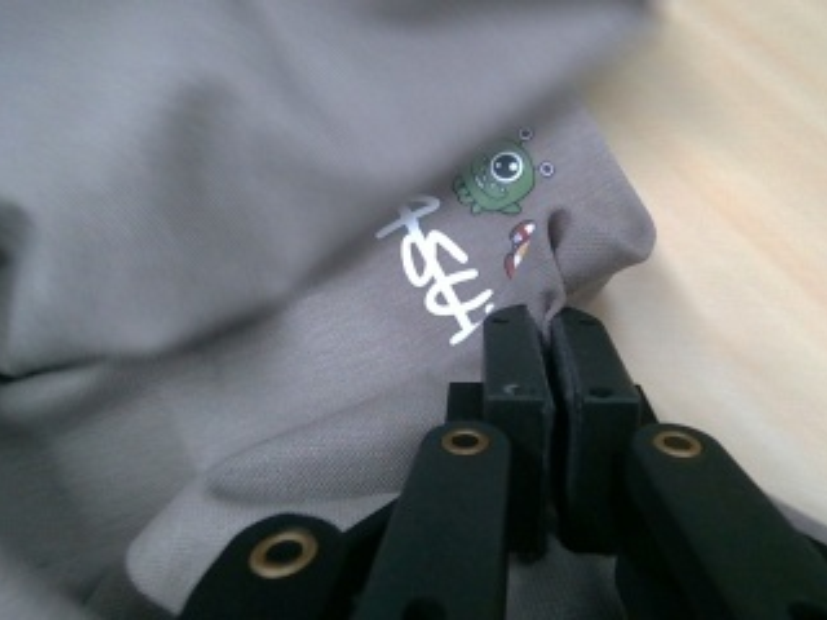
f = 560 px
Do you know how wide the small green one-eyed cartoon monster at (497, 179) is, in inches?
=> About 0.6 inches.
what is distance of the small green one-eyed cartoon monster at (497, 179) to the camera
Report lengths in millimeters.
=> About 112 millimeters.
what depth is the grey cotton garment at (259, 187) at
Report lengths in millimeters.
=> About 103 millimeters.
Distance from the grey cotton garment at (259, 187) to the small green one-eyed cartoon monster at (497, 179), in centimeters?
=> About 4.5 centimeters.
